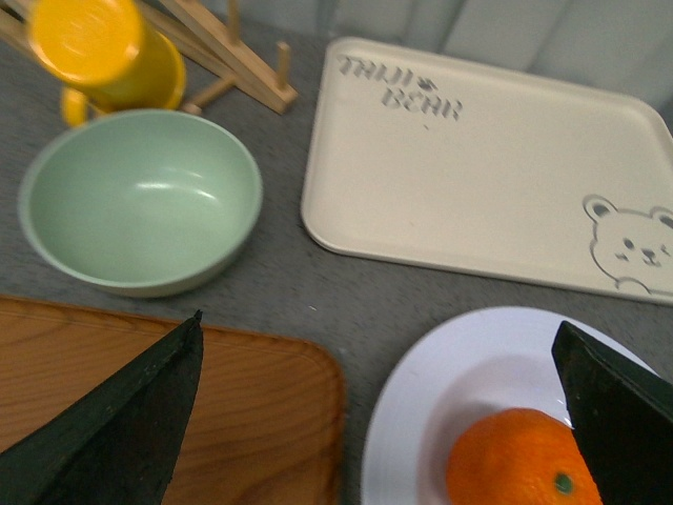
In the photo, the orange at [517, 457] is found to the right of the gripper.
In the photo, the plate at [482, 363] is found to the right of the gripper.
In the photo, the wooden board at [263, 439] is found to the left of the gripper.
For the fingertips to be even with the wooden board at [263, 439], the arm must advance 7.5 centimeters.
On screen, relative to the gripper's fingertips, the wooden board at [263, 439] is lower.
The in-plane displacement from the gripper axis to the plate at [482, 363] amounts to 8.4 centimeters right and 12.5 centimeters down.
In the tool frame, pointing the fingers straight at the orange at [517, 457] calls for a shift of 7.6 centimeters right and 11.2 centimeters down.
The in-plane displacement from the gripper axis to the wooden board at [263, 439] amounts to 5.1 centimeters left and 13.9 centimeters down.
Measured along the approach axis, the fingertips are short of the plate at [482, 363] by 12.0 centimeters.
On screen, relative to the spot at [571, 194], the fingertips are lower.
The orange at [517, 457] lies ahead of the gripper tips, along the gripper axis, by 4.5 centimeters.
